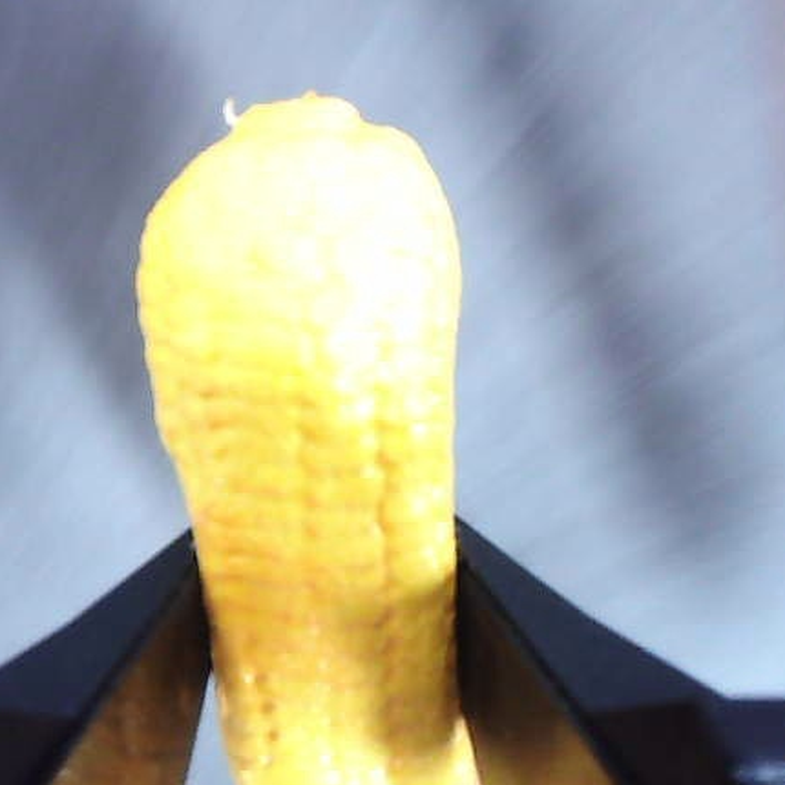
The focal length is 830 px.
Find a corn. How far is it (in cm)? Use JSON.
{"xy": [302, 276], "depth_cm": 9.6}
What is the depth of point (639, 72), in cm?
29.3
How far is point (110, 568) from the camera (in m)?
0.248
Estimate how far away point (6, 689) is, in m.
0.089
